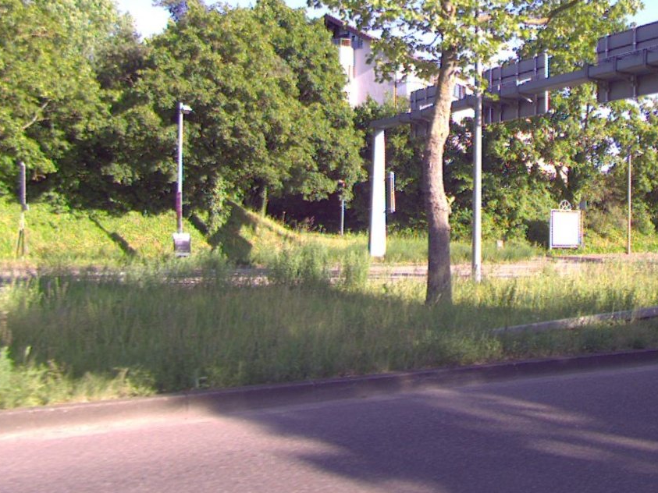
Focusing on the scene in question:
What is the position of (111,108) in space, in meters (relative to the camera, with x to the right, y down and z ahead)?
(-9.56, -5.93, 34.76)

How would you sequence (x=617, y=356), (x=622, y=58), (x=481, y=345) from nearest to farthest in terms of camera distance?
1. (x=481, y=345)
2. (x=617, y=356)
3. (x=622, y=58)

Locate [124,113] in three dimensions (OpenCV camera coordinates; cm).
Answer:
(-799, -508, 3094)

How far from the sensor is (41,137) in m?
34.1

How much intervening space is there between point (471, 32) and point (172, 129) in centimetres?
2429

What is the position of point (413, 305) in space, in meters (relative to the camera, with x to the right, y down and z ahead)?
(1.18, 0.78, 10.63)

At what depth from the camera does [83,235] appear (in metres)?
33.0

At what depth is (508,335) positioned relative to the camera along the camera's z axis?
727 centimetres

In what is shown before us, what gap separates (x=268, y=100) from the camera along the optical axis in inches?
1301

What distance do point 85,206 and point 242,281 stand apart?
2450 cm

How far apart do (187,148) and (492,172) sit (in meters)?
20.3

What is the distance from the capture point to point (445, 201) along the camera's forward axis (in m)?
11.6

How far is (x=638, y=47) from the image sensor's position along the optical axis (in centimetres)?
2072

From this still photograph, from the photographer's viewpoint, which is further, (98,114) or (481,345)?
(98,114)

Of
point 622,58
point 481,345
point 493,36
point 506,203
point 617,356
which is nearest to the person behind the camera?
point 481,345

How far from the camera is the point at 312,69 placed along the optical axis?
41.4m

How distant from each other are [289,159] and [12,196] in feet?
39.8

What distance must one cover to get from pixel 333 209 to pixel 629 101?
1981cm

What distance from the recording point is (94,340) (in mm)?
7501

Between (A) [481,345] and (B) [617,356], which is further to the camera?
(B) [617,356]

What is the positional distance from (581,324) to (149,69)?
92.2ft

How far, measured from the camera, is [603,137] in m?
45.5

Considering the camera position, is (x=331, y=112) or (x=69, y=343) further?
(x=331, y=112)
